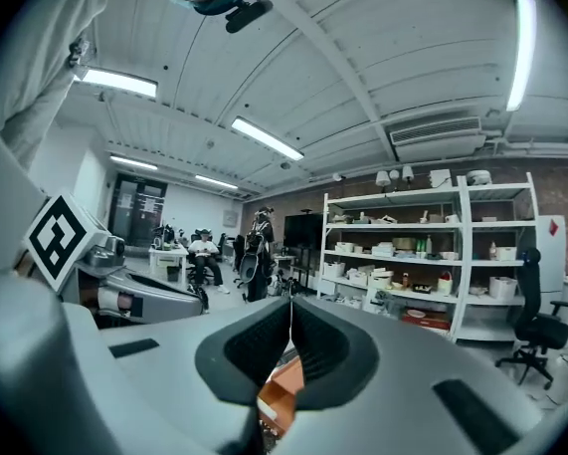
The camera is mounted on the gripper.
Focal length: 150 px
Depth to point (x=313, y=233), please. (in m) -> 2.97
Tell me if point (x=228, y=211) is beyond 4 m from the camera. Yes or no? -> Yes.
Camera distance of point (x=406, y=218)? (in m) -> 1.96
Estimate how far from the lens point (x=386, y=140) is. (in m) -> 1.76
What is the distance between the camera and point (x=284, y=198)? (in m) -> 4.40
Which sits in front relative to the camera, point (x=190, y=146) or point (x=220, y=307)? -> point (x=220, y=307)
